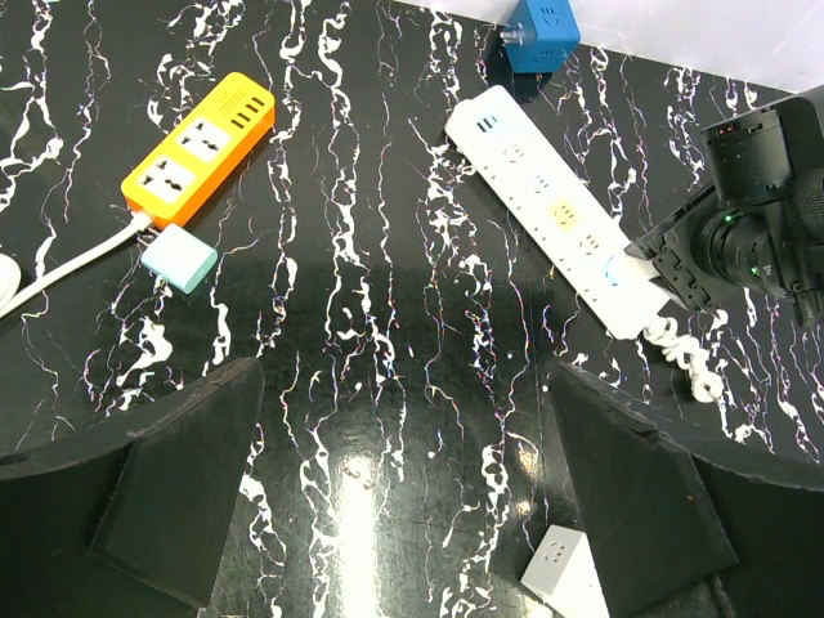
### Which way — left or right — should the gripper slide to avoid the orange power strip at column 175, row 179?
right

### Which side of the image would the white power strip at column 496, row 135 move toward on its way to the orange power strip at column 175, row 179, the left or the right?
left

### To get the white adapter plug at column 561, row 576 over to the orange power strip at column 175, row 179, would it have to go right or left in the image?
left

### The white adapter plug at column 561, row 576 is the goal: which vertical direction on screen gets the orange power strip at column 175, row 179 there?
down

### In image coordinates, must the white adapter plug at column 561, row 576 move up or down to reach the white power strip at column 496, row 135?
up

